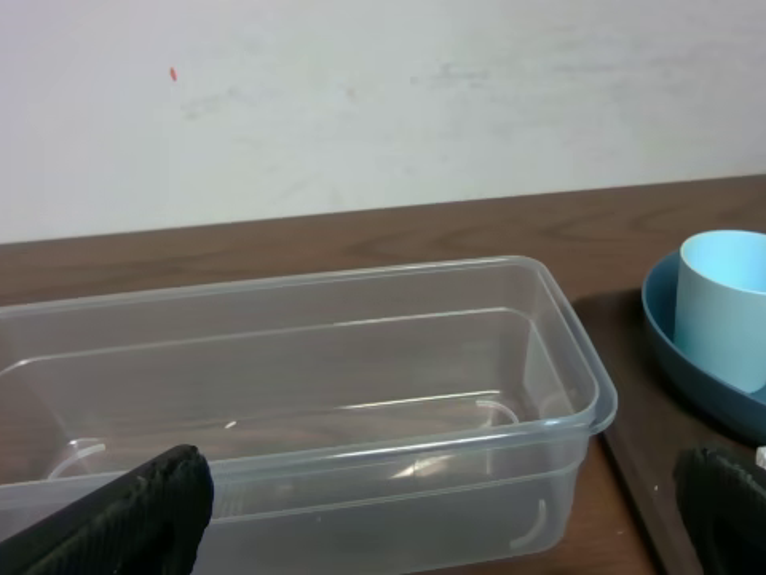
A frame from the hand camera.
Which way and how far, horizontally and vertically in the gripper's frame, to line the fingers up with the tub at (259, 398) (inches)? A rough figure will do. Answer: 4 in left, then 5 in down.
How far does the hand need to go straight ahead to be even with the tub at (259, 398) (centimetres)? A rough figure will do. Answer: About 19 cm.
